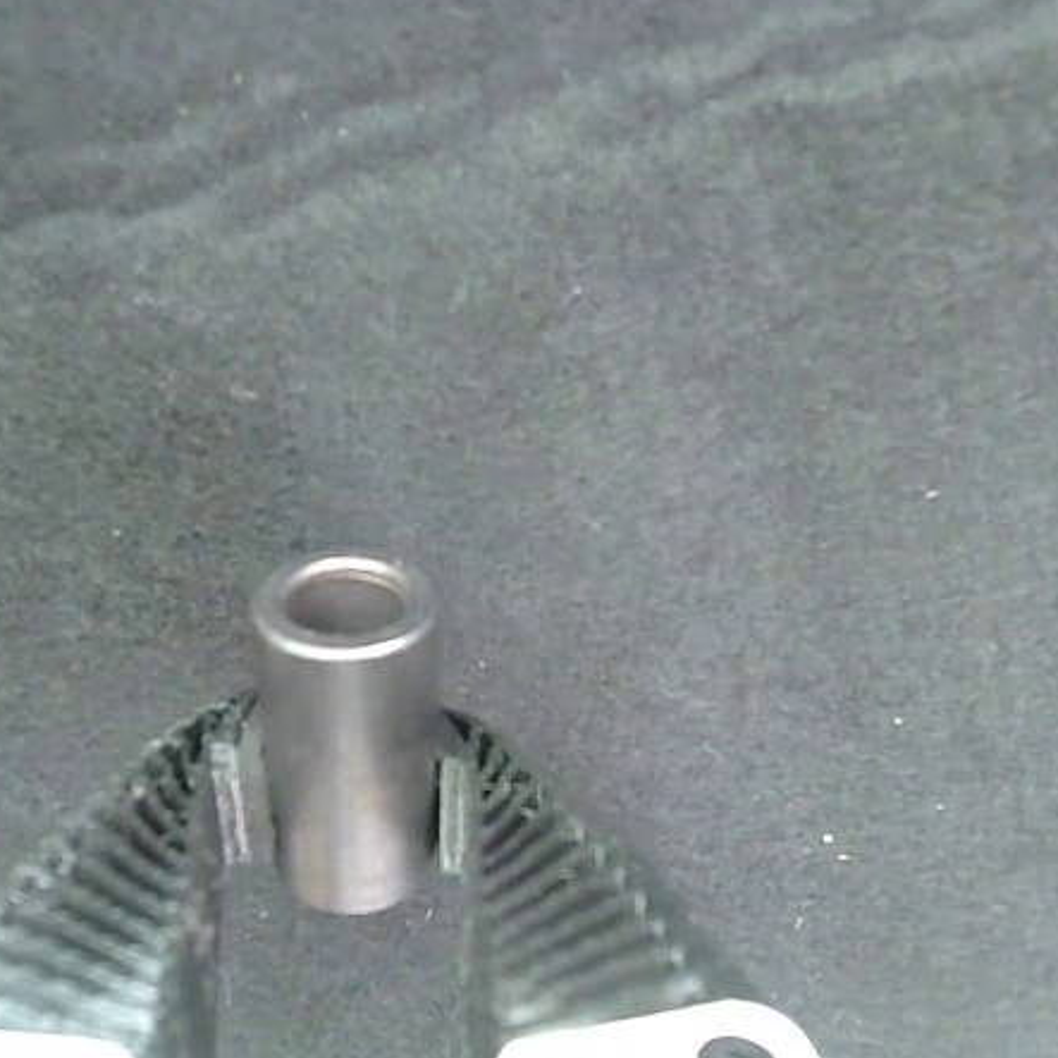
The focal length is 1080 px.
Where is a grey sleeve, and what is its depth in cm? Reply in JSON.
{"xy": [345, 708], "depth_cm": 10.5}
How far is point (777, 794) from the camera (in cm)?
14.9
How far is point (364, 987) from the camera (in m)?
0.163
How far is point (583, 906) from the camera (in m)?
0.091
